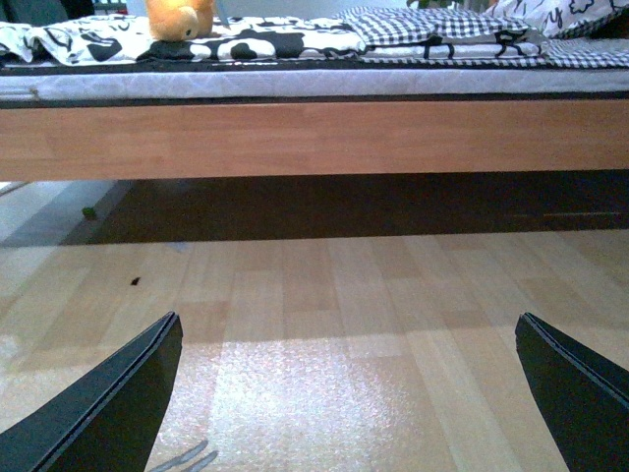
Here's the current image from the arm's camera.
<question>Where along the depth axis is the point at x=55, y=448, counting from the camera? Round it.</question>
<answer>0.06 meters</answer>
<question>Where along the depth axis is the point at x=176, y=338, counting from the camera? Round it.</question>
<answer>0.10 meters</answer>
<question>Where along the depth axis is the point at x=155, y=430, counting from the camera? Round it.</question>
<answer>0.09 meters</answer>
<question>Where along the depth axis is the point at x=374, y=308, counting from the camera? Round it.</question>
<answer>0.94 meters</answer>
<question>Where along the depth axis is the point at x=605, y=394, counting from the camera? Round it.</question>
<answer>0.07 meters</answer>
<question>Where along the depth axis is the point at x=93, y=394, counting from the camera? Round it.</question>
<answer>0.07 meters</answer>
